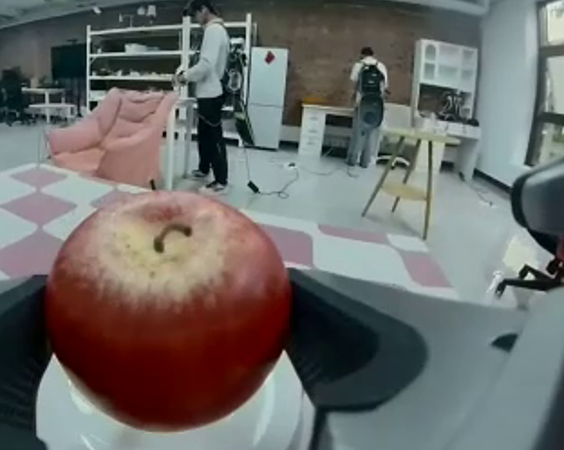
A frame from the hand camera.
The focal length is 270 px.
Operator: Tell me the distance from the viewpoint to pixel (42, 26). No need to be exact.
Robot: Roughly 2.9 metres.
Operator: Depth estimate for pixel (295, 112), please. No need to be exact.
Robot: 4.4 metres, roughly.
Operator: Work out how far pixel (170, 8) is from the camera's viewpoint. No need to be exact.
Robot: I'd say 3.5 metres.
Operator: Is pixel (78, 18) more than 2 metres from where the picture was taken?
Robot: yes
